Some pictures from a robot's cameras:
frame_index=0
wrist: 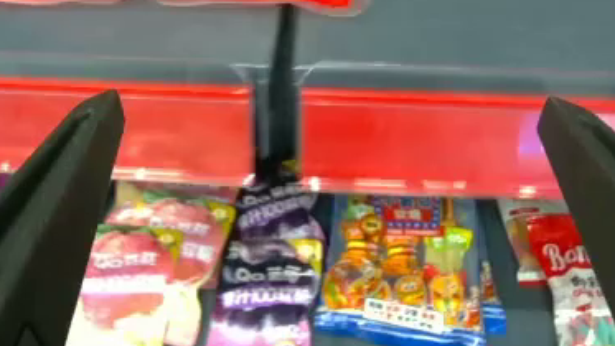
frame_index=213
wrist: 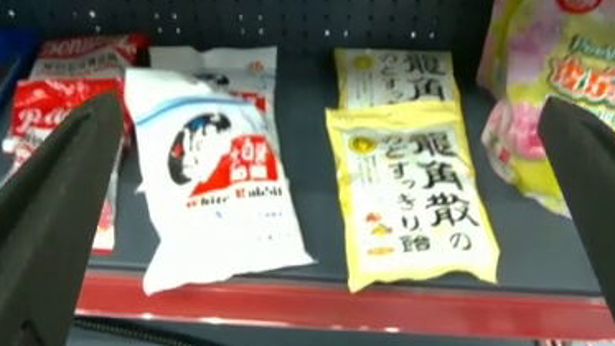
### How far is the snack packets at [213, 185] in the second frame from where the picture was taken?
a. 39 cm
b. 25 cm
a

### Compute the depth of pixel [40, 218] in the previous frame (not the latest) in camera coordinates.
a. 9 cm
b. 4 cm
a

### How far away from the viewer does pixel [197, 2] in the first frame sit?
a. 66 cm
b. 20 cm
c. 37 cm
b

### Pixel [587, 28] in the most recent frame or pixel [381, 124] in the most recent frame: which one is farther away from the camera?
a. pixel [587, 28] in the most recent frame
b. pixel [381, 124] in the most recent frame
b

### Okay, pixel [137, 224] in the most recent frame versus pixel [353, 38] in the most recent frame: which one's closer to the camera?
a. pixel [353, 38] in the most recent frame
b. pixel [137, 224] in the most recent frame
b

